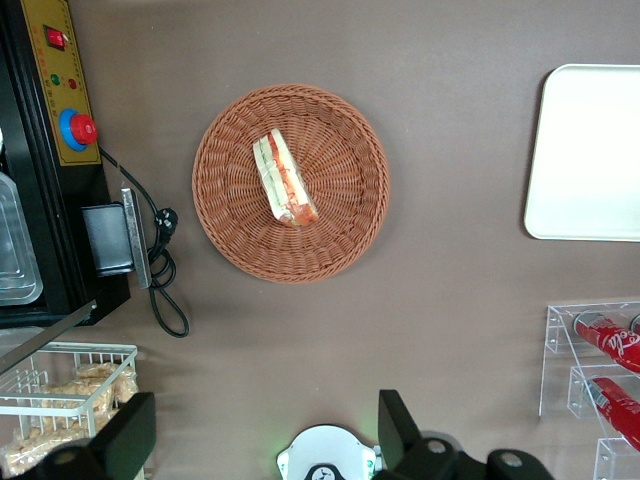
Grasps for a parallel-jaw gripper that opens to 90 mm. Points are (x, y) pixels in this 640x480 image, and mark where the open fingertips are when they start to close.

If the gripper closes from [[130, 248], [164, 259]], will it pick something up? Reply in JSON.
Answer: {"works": true}

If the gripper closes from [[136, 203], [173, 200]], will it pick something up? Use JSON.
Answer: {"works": false, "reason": "finger_hits_object"}

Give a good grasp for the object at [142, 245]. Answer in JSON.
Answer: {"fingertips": [[125, 226], [165, 256]]}

